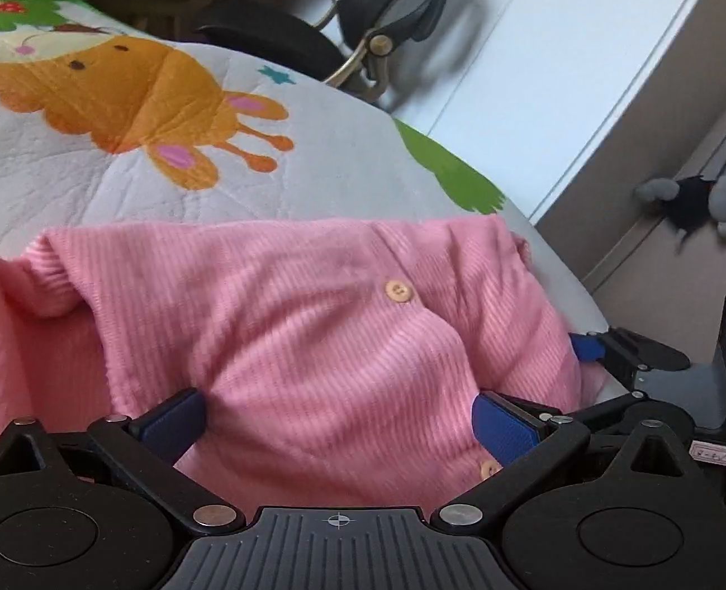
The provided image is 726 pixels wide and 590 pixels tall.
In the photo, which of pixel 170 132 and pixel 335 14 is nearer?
pixel 170 132

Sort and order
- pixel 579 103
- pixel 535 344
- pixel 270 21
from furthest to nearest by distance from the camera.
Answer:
1. pixel 270 21
2. pixel 579 103
3. pixel 535 344

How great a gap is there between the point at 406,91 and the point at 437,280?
995mm

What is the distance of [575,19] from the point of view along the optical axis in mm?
623

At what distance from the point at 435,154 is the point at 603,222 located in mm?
706

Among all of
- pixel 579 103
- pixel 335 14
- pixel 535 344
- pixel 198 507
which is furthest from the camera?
pixel 335 14

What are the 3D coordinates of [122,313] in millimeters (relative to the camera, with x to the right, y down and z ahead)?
(-82, 7, 126)

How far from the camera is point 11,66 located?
18.4cm

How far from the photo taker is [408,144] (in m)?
0.441

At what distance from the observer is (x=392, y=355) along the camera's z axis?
0.167m

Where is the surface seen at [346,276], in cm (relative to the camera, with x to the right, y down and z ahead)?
(-0.7, -0.8, 18.3)

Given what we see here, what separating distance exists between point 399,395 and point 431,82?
101.3 centimetres

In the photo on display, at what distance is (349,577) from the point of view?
48 mm

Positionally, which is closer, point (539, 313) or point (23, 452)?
point (23, 452)

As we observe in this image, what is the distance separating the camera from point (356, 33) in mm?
950

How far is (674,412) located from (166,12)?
171.5 cm

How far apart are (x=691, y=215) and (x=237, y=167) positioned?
43.80 inches

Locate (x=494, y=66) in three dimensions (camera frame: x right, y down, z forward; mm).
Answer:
(304, -511, 807)

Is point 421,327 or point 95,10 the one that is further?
point 95,10

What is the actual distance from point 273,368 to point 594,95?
0.788m

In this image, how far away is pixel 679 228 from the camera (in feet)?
2.903

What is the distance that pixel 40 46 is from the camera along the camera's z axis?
212 millimetres

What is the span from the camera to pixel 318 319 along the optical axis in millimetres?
161
